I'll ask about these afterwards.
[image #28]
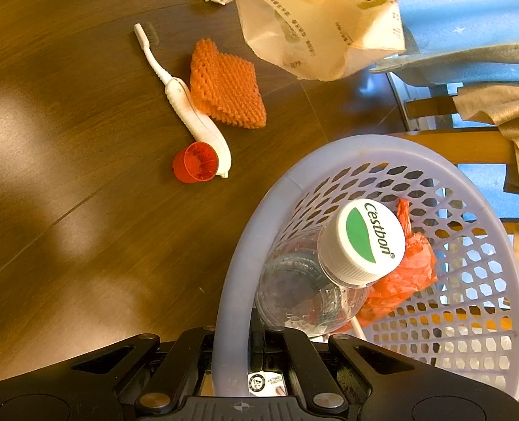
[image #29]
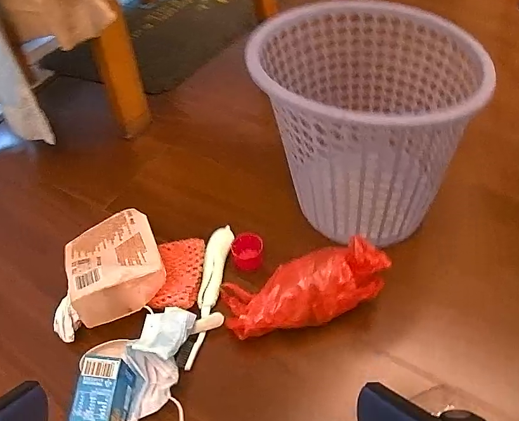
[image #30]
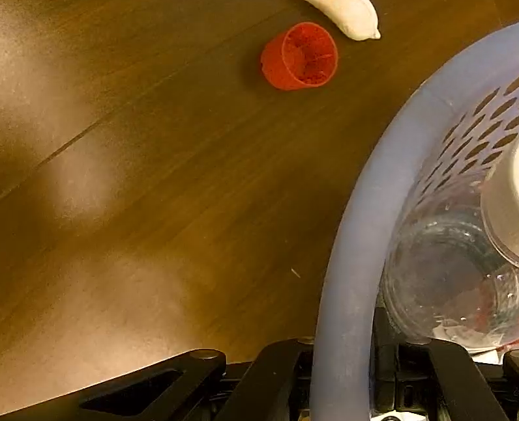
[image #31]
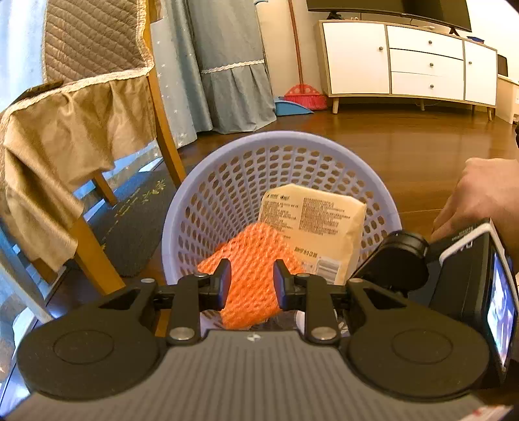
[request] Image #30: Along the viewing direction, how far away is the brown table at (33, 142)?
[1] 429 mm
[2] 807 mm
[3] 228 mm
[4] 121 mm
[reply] [3] 228 mm
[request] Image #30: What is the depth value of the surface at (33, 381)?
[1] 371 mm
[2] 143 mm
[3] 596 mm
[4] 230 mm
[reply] [4] 230 mm
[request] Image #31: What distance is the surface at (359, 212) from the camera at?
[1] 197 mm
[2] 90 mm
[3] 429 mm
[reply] [1] 197 mm
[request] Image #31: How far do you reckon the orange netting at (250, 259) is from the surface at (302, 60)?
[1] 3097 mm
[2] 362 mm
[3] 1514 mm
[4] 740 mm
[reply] [3] 1514 mm
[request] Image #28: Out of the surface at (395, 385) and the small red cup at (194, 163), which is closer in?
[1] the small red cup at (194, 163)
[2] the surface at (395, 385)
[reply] [2] the surface at (395, 385)
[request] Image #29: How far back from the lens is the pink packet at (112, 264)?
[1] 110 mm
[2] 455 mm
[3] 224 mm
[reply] [2] 455 mm
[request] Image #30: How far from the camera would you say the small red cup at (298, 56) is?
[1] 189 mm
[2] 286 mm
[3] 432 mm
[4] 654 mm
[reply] [2] 286 mm
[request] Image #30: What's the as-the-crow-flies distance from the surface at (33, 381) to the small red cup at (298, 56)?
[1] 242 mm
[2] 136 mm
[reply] [1] 242 mm
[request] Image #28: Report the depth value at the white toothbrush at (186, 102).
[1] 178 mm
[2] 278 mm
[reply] [2] 278 mm
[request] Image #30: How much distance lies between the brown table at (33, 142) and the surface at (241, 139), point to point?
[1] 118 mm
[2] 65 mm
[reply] [1] 118 mm
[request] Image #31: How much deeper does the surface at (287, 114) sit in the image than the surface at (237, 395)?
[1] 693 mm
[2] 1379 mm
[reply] [2] 1379 mm
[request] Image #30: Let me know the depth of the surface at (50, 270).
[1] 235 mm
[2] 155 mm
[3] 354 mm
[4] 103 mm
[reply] [1] 235 mm
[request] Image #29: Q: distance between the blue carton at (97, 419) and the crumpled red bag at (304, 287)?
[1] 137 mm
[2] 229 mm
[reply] [2] 229 mm
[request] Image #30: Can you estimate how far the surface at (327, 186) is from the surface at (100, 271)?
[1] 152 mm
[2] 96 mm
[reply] [1] 152 mm
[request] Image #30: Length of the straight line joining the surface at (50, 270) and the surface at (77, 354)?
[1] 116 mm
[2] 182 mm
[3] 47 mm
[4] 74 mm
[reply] [3] 47 mm
